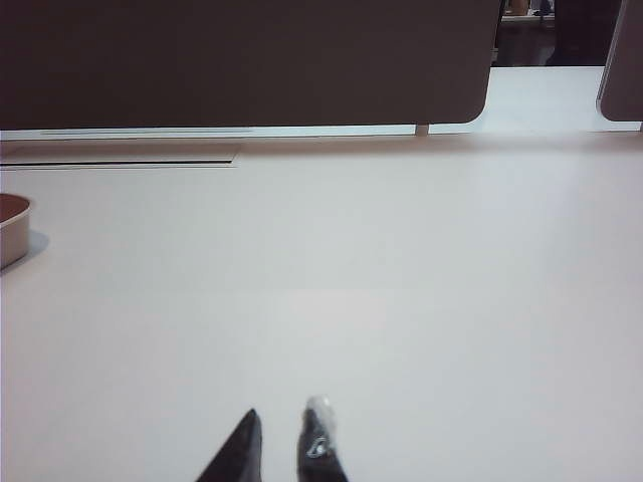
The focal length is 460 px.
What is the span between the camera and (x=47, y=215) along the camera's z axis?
1.793 ft

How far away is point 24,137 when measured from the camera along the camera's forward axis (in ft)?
2.744

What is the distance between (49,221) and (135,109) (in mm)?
321

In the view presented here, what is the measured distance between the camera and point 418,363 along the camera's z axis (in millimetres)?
325

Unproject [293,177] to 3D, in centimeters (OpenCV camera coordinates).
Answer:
(-4.7, -8.8, 64.7)

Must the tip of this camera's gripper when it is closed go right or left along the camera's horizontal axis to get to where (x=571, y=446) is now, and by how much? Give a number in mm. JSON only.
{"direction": "right", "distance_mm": 150}

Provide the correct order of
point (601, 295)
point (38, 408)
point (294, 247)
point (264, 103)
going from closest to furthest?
point (38, 408) → point (601, 295) → point (294, 247) → point (264, 103)

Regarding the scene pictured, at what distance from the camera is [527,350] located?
33.4cm

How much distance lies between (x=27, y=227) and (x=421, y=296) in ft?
1.251

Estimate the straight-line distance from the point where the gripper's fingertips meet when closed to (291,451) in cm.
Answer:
18.9

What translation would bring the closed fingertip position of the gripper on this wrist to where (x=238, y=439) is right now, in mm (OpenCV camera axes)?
(-7, -1, -12)

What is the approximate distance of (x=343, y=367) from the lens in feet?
1.057

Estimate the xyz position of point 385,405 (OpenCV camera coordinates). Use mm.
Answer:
(37, 106, 292)

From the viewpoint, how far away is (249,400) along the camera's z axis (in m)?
0.298

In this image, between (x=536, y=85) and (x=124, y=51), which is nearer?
(x=124, y=51)

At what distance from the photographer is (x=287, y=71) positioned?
75.0 cm

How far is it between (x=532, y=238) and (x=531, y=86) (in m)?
0.858

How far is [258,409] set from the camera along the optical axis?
0.954 feet

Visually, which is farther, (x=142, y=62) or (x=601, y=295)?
(x=142, y=62)

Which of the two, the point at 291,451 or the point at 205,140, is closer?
the point at 291,451

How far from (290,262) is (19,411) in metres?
0.240

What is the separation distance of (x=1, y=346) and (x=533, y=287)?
1.421ft

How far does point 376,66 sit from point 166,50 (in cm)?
33.7

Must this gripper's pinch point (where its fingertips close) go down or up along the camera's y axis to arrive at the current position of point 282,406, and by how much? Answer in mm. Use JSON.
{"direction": "down", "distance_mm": 69}

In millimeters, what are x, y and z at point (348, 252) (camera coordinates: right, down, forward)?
(21, 13, 461)

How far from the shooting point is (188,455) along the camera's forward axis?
0.263 meters

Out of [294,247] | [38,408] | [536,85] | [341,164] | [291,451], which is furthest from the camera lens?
[536,85]
